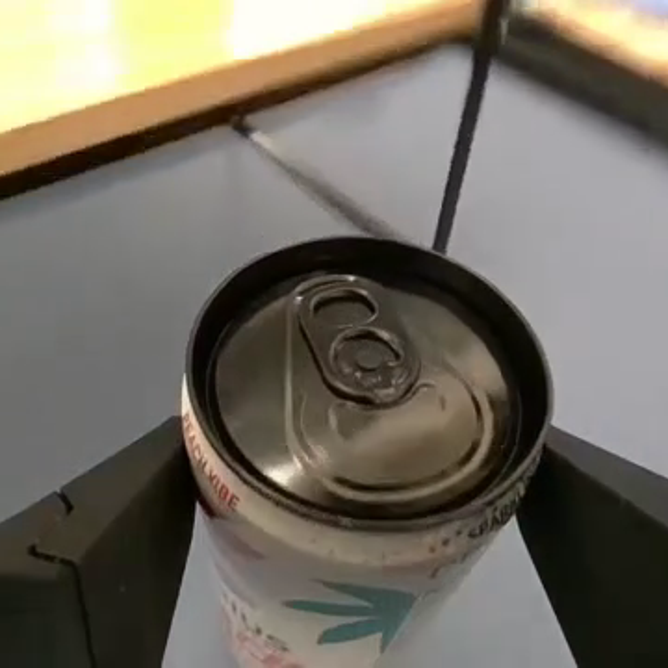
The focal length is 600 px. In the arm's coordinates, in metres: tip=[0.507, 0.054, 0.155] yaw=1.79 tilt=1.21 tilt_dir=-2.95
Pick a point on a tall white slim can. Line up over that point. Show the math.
Tall white slim can: at (362, 446)
Spot straight below the gripper: (354, 442)
Offset right in the picture ≈ -0.003 m
Offset up in the picture ≈ -0.019 m
Picture right, in the arm's axes = (cos(yaw), sin(yaw)) = (cos(1.79), sin(1.79)) = (-0.217, 0.976)
Picture up, in the arm's axes = (-sin(yaw), cos(yaw)) = (-0.976, -0.217)
Move = offset right × picture right + offset up × picture up = -0.003 × (-0.217, 0.976) + (-0.019) × (-0.976, -0.217) = (0.019, 0.001) m
New position = tip + move = (0.507, 0.054) + (0.019, 0.001) = (0.526, 0.055) m
Distance to move = √(0.019² + 0.001²) = 0.019 m
Lined up already (within 0.02 m)? 0.019 < 0.02, so yes
